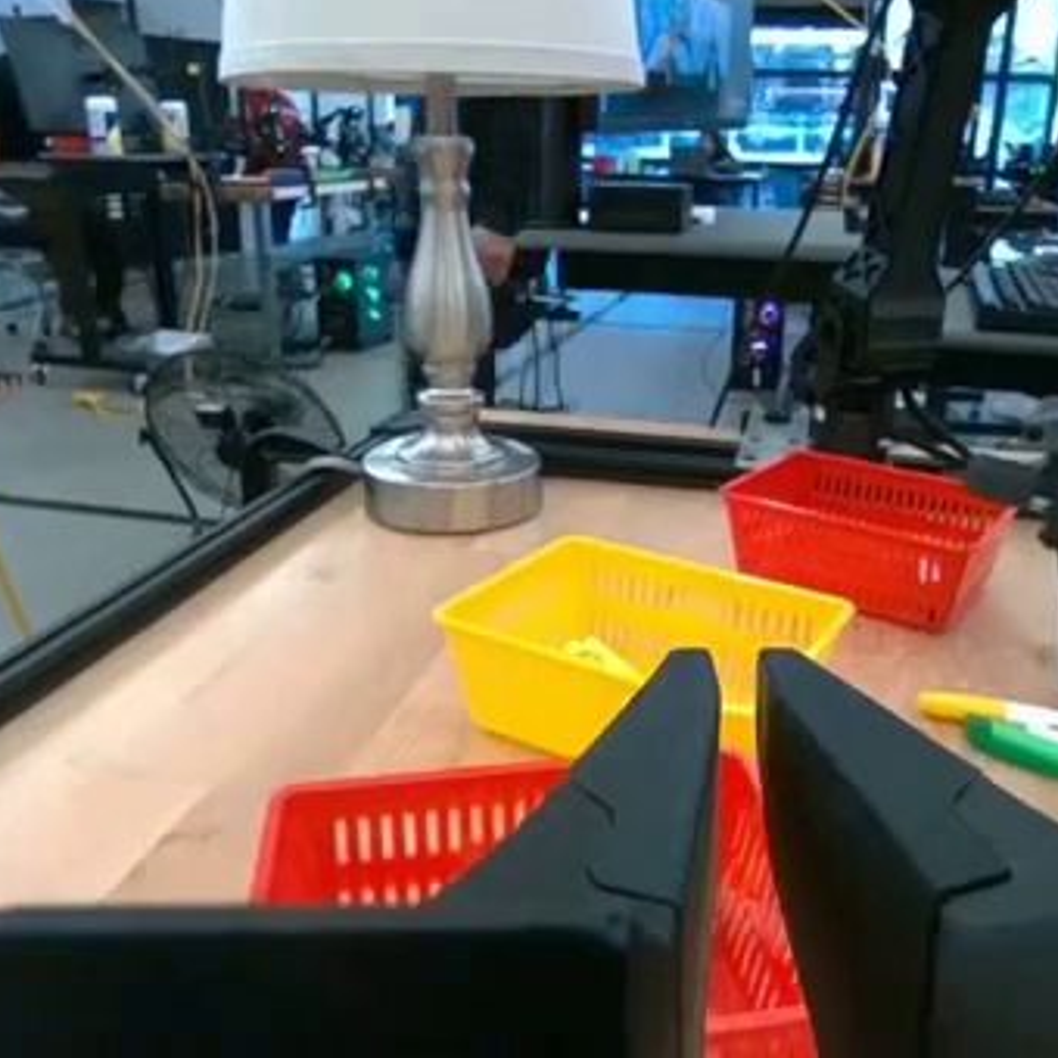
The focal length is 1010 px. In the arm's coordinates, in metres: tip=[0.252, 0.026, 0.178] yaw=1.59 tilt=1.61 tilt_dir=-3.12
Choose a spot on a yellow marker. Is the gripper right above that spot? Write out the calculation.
Yellow marker: at (947, 704)
Where the gripper would land: below the picture
Error right in the picture ≈ 0.143 m
Error up in the picture ≈ 0.321 m
Picture right, in the arm's axes = (cos(yaw), sin(yaw)) = (cos(1.59), sin(1.59)) = (-0.019, 1.000)
Picture up, in the arm's axes = (-sin(yaw), cos(yaw)) = (-1.000, -0.019)
Move = error right × picture right + error up × picture up = 0.143 × (-0.019, 1.000) + 0.321 × (-1.000, -0.019) = (-0.324, 0.137) m
Goal = tip + move = (0.252, 0.026) + (-0.324, 0.137) = (-0.072, 0.163) m
Distance to move = √((-0.324)² + 0.137²) = 0.352 m
Lined up (within 0.02 m)? 0.352 ≥ 0.02, so no
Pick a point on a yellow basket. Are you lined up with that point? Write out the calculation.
Yellow basket: at (642, 602)
Where the gripper would land: below the picture
Error right in the picture ≈ 0.000 m
Error up in the picture ≈ 0.367 m
Picture right, in the arm's axes = (cos(yaw), sin(yaw)) = (cos(1.59), sin(1.59)) = (-0.019, 1.000)
Picture up, in the arm's axes = (-sin(yaw), cos(yaw)) = (-1.000, -0.019)
Move = error right × picture right + error up × picture up = 0.000 × (-0.019, 1.000) + 0.367 × (-1.000, -0.019) = (-0.367, -0.007) m
Goal = tip + move = (0.252, 0.026) + (-0.367, -0.007) = (-0.115, 0.019) m
Distance to move = √((-0.367)² + (-0.007)²) = 0.367 m
Lined up (within 0.02 m)? 0.367 ≥ 0.02, so no
